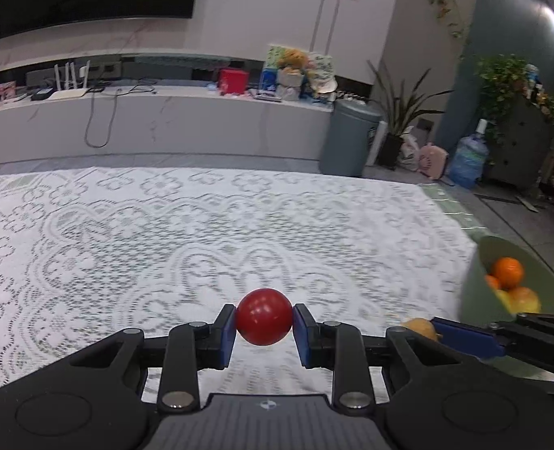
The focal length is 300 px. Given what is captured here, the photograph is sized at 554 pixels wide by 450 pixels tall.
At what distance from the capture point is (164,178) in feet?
1.415

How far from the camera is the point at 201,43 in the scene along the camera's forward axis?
54.52 inches

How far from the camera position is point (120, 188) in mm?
387

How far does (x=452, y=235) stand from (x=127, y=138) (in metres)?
1.423

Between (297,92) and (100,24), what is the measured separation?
3.852 feet

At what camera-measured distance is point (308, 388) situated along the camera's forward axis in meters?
0.214

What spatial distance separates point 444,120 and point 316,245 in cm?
235.6

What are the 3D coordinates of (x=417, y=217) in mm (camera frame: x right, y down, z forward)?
(250, -15, 497)

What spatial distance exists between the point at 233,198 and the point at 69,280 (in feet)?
0.809

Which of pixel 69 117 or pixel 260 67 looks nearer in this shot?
pixel 69 117

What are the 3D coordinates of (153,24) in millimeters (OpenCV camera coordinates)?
(-634, -1064, 1231)

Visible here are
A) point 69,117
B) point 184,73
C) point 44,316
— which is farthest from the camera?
point 184,73

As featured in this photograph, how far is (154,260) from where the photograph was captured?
29.4 centimetres

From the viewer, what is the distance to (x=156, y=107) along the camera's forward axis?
1.292m

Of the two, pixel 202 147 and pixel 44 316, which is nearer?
pixel 44 316

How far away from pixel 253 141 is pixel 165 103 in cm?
50.6

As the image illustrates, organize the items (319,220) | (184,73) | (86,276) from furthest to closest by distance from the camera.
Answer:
(184,73) > (319,220) > (86,276)

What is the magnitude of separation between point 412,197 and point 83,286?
57.6cm

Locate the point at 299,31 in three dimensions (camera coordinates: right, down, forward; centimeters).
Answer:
(13.9, -112.1, 148.6)

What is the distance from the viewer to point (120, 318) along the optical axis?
22.7 centimetres

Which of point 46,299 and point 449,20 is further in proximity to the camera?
point 449,20

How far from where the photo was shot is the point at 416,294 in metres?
0.329

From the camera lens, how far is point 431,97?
76.64 inches
